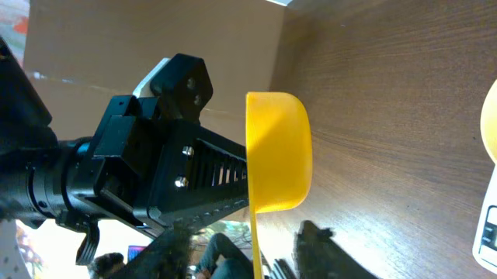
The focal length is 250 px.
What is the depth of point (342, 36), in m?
0.547
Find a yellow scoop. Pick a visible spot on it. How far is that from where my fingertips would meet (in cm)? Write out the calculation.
Where the fingertips would meet: at (245, 231), depth ≈ 9.5 cm
Yellow scoop: at (278, 130), depth ≈ 11.8 cm
Ahead = object depth - fingertip depth = 11.8 - 9.5 = 2.3 cm
Right of the fingertips ≈ 1.5 cm
Down from the fingertips ≈ -3.9 cm
Straight-line distance = √(ahead² + right² + down²) = √(2.3² + 1.5² + (-3.9)²) = 4.8 cm
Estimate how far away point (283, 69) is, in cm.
83.0
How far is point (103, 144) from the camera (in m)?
0.129
